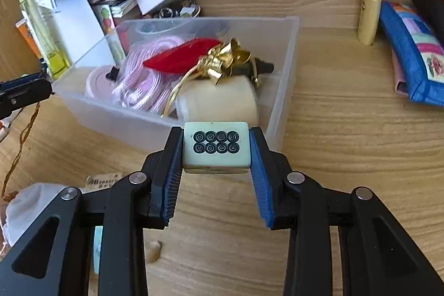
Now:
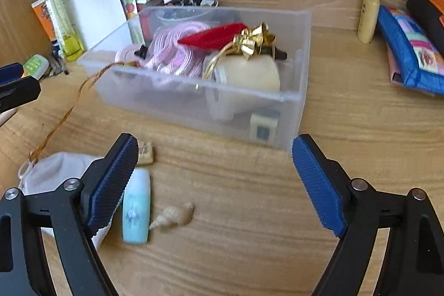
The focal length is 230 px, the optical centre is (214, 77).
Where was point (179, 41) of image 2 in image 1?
[145, 64]
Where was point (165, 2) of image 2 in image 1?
[143, 14]
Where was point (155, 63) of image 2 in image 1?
[123, 89]
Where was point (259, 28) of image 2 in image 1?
[228, 45]
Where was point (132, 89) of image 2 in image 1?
[103, 115]
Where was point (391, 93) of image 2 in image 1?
[396, 106]
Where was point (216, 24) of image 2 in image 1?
[190, 38]
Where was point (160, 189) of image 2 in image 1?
hidden
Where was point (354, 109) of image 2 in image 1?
[351, 130]
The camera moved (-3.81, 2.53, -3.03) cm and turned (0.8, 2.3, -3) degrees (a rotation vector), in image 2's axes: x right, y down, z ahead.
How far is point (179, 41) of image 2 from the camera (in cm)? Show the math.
In image 1: (145, 64)
Lens distortion: small
Corrected for the turn = (145, 64) rotated by (-0.8, -2.3, 3) degrees = (136, 63)
Shift in x = 136 − 179 = -43 px
Pixels from centre = 136 − 214 = -78 px
Depth = (focal length × move right − pixels from centre × move ahead) ÷ shift = (230 × (-3.81) − (-78) × (-3.03)) ÷ (-43) = (-876.3 − 236.34) ÷ (-43) = -1112.64 ÷ (-43) = 25.9 cm
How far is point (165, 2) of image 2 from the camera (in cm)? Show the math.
In image 1: (143, 14)
Lens distortion: too large to triangulate
Depth by eye ≈ 37.4 cm
